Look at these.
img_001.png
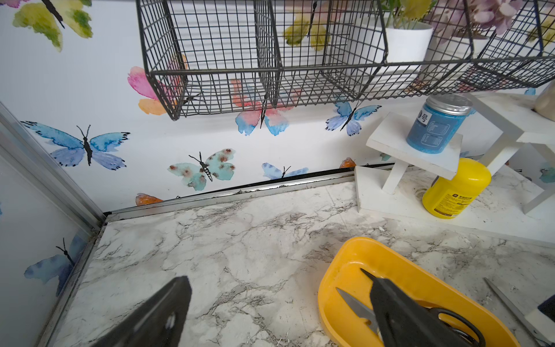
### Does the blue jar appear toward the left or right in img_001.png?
right

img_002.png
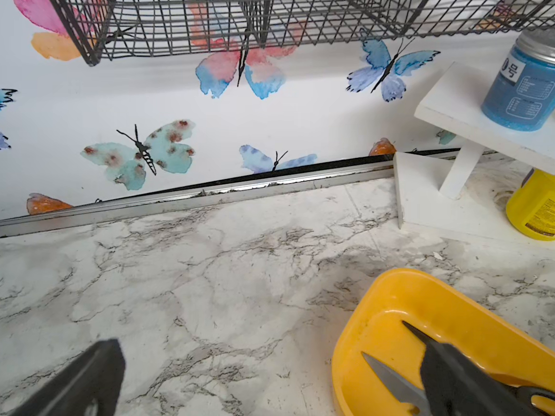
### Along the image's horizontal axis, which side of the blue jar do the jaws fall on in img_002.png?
left

